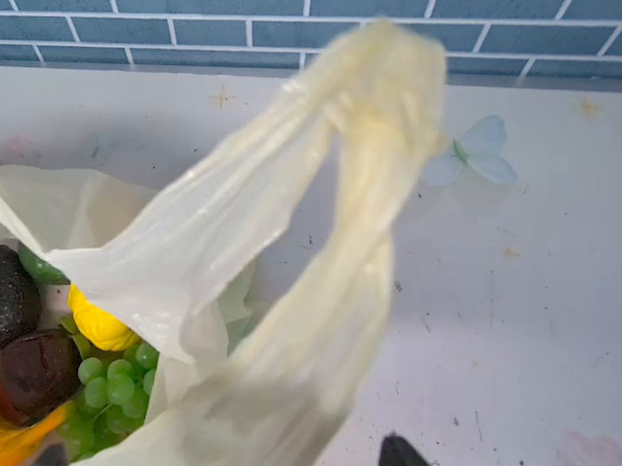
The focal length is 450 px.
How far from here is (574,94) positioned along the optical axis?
535mm

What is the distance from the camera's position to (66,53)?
1.708 feet

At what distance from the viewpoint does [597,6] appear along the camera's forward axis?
0.50 meters

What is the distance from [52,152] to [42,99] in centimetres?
8.5

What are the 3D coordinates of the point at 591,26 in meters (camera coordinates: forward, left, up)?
(0.519, -0.279, 0.202)

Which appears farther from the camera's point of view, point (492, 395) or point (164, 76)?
point (164, 76)

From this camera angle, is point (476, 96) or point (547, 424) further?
point (476, 96)

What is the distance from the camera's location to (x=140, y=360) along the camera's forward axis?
1.007 ft

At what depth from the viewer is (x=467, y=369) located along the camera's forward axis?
382mm

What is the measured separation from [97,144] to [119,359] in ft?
0.79

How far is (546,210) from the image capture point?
0.46 m

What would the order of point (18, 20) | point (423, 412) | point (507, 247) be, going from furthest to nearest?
point (18, 20)
point (507, 247)
point (423, 412)

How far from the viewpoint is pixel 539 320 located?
1.341 feet

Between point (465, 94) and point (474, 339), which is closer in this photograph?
point (474, 339)

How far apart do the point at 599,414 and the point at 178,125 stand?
1.402 feet

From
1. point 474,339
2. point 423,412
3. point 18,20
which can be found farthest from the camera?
point 18,20

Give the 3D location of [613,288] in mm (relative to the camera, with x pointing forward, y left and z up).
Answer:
(430, -240, -40)

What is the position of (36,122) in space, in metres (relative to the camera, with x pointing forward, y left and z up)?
(0.454, 0.315, 0.118)

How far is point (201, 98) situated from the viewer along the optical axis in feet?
1.61

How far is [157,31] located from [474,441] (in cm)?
49.0

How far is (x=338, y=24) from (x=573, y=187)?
274 millimetres

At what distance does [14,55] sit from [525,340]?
64.4 cm

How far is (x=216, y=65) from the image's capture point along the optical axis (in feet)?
1.77
